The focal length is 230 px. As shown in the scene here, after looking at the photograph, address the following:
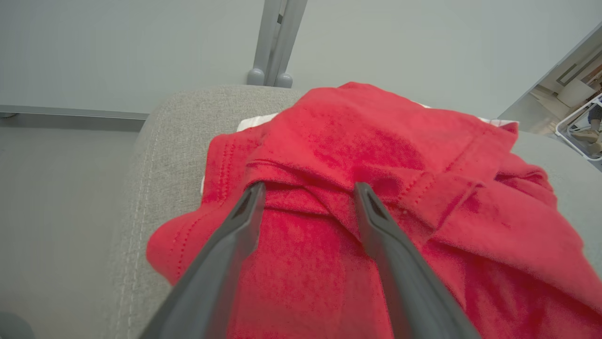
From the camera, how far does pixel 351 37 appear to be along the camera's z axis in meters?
0.522

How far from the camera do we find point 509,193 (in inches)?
4.07

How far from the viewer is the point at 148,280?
13.6 centimetres

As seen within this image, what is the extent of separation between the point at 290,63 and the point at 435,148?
19.50 inches

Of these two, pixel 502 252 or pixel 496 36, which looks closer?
pixel 502 252

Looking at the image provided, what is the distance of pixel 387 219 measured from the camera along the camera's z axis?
0.274 feet

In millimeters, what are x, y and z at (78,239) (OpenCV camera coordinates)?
(-404, 127, 400)

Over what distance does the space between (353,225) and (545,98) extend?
4.169 metres

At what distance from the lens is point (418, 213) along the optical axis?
0.312 ft

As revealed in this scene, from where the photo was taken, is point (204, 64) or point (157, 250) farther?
point (204, 64)

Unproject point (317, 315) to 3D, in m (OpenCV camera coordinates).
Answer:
(0.007, 0.058, 0.091)

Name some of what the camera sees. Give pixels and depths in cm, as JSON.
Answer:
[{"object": "clothing", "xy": [376, 155], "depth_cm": 11.2}]

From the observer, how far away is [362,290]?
0.098m

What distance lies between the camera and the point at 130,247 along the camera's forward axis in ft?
0.501

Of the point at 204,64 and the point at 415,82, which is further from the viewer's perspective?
the point at 415,82

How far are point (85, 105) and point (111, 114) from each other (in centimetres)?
4.9

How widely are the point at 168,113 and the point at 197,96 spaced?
36mm

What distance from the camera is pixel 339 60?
0.561 metres
